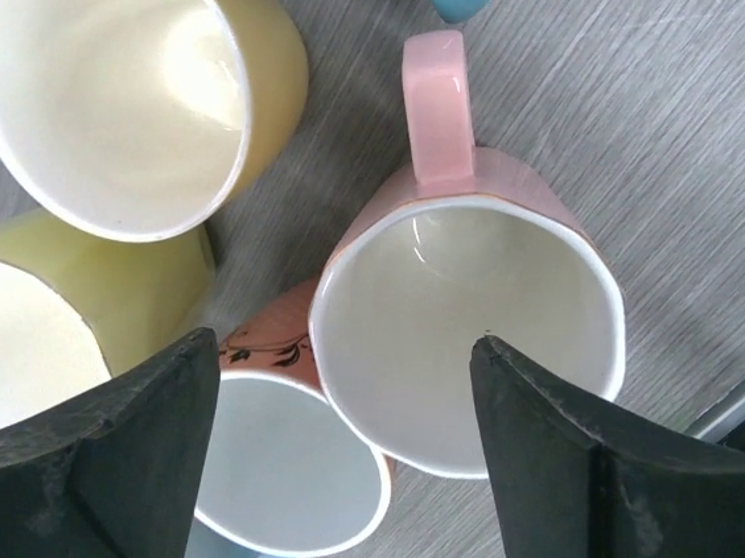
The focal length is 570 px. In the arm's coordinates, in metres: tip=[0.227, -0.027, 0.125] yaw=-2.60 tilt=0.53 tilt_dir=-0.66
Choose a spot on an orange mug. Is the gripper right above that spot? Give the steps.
Orange mug: at (297, 482)
Where the gripper would land: (365, 301)
Offset right in the image ≈ -0.025 m
Offset up in the image ≈ -0.077 m
Image right, in the arm's axes = (cos(yaw), sin(yaw)) = (cos(-2.60), sin(-2.60)) = (-0.857, -0.516)
Image up, in the arm's axes = (-sin(yaw), cos(yaw)) = (0.516, -0.857)
Move = offset right · image right + offset up · image up = -0.025 · (-0.857, -0.516) + (-0.077) · (0.516, -0.857) = (-0.018, 0.079) m
Goal = tip + move = (0.227, -0.027) + (-0.018, 0.079) = (0.209, 0.052) m
Distance to move = √((-0.018)² + 0.079²) = 0.081 m
Lined up (within 0.02 m)? 0.081 ≥ 0.02, so no
